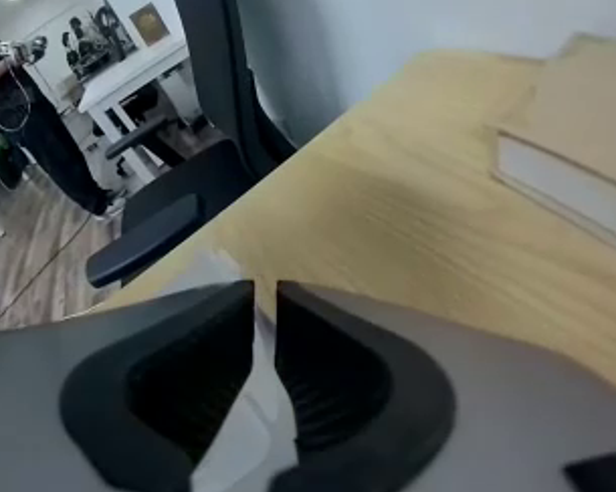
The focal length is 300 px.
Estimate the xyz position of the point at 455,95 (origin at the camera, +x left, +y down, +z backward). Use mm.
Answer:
(-155, -142, -271)

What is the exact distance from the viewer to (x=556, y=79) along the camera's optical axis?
6.61 inches

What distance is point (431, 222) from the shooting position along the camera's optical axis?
21.5 cm

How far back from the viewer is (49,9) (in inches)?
104.66

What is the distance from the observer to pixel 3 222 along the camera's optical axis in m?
2.55

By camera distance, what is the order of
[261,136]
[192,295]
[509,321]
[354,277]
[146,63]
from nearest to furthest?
[192,295] → [509,321] → [354,277] → [261,136] → [146,63]

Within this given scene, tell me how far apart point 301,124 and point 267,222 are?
70.4 cm

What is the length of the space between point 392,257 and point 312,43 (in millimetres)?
514

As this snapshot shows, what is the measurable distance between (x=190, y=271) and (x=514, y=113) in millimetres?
286

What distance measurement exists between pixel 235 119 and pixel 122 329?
20.56 inches

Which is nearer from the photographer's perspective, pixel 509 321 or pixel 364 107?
pixel 509 321

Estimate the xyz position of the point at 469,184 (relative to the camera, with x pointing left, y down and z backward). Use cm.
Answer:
(-12.2, -4.0, -21.7)

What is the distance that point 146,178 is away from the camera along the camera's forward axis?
1.27 metres

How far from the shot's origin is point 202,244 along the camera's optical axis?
29.2 centimetres

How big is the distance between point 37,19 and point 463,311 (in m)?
5.78

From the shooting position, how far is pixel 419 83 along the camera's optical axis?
30.3 centimetres

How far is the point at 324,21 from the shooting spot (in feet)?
1.44

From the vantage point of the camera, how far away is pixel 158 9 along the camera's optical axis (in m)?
1.22

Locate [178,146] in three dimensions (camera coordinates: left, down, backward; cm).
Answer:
(97.7, -71.1, -207.8)

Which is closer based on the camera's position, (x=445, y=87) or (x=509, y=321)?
(x=509, y=321)

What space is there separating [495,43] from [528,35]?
0.04 meters

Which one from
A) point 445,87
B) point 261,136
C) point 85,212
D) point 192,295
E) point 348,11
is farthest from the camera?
point 85,212

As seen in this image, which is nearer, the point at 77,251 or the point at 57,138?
the point at 57,138
